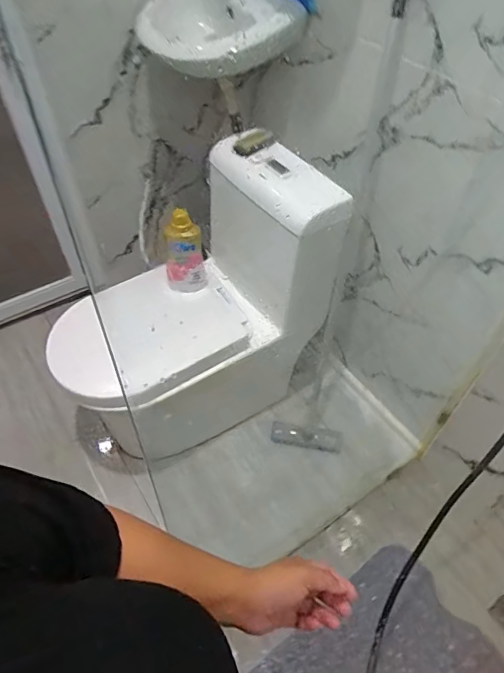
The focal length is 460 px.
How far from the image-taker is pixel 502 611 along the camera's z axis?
48.27 inches

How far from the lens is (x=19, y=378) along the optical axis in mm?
1850

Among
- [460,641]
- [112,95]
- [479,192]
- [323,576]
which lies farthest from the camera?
[112,95]

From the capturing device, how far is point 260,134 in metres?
1.157

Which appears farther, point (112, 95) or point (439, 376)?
point (112, 95)

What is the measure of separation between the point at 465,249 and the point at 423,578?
2.872 ft

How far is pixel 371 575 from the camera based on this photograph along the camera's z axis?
1.256 meters

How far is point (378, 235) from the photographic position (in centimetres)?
120.1

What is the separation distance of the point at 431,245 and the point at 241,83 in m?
0.713

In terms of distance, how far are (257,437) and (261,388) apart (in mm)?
157

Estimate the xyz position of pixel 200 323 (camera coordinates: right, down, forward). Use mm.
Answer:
(-139, -37, 1258)

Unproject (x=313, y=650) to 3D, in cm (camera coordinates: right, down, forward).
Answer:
(14.9, 75.6, 112.1)

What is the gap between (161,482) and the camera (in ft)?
4.627

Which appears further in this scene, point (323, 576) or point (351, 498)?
point (351, 498)

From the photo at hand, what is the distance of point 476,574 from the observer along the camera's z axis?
1.286m

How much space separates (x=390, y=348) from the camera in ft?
4.687

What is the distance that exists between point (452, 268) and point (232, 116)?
86.2cm

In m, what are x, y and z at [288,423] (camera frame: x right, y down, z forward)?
(0.116, 0.277, 1.482)

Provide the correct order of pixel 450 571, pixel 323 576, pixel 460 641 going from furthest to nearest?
1. pixel 450 571
2. pixel 460 641
3. pixel 323 576

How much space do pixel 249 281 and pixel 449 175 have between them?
30.96 inches

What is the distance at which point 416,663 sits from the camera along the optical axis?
1.104 meters

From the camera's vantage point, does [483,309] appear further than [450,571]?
No

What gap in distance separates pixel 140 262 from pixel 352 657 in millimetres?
1419
